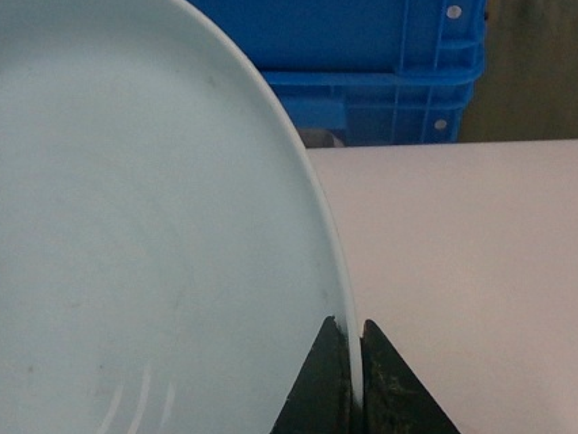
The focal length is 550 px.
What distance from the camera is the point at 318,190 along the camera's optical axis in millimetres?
89

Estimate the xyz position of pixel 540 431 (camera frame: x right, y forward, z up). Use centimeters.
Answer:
(14.2, 30.4, -12.2)

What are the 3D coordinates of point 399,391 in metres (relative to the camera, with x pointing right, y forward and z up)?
(0.016, 0.078, -0.025)

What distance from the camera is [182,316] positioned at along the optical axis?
0.12 metres

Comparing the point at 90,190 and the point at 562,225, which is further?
the point at 562,225

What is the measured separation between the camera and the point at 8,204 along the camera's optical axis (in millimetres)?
141

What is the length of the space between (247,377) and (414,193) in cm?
32.8

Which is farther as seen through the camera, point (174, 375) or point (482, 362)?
point (482, 362)

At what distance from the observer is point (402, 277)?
374 millimetres

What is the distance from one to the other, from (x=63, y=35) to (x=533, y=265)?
0.34 metres

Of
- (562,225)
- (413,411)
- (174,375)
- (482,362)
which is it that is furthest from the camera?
(562,225)

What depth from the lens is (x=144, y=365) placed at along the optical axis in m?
0.12

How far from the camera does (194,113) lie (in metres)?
0.12

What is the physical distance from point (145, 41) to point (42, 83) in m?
0.04

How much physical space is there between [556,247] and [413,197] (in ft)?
0.35

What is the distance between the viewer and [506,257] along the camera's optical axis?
37.8 centimetres

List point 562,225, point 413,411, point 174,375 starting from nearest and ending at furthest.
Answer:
point 413,411
point 174,375
point 562,225

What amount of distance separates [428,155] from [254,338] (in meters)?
0.36

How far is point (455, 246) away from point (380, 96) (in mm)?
141

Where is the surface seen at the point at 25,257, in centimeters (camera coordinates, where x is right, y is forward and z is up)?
(-6.7, 13.8, -1.0)

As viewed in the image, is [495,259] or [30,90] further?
[495,259]

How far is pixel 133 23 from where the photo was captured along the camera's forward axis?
0.12 meters

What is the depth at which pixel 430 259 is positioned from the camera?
15.00 inches
